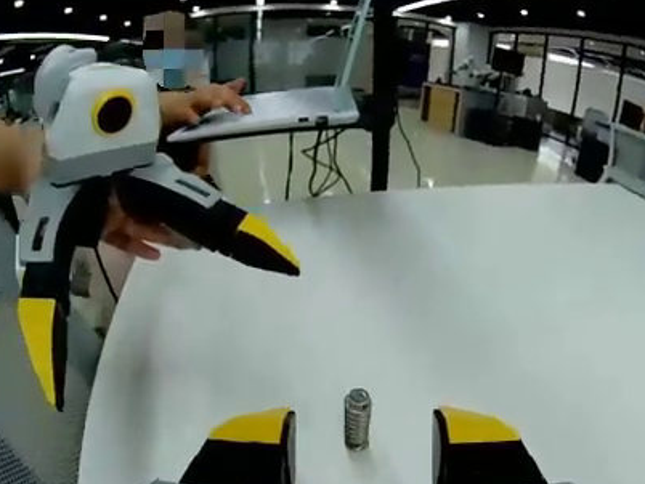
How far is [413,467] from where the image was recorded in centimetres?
17.9

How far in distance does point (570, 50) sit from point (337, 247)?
20.743 feet

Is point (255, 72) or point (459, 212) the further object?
point (255, 72)

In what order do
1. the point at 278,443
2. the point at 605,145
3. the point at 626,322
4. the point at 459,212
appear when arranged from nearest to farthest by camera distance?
the point at 278,443, the point at 626,322, the point at 459,212, the point at 605,145

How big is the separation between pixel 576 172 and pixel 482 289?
479.1 cm

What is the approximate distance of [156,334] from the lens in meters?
0.293

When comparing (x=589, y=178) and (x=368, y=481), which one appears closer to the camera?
(x=368, y=481)

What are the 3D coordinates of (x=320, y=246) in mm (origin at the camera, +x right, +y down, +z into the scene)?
(-3, 5, 433)

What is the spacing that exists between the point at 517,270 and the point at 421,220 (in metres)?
0.168

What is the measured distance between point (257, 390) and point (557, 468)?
234mm

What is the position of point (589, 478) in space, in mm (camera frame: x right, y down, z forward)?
(185, 165, 137)

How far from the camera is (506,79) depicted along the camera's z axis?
4.297 m

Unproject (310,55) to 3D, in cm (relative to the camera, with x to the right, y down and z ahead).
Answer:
(-25.1, -306.2, 497.0)

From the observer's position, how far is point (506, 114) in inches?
170.85

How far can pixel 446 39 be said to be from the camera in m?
5.046

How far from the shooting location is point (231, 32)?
4.933 m

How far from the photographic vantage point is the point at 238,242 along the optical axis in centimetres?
21.5

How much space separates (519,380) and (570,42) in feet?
21.153

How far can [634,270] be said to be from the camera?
36.3 cm

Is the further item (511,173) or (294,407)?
(511,173)

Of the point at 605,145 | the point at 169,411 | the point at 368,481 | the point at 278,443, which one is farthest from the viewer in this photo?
the point at 605,145

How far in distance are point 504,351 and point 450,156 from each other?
398.1cm

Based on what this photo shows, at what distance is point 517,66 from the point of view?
3.944 m
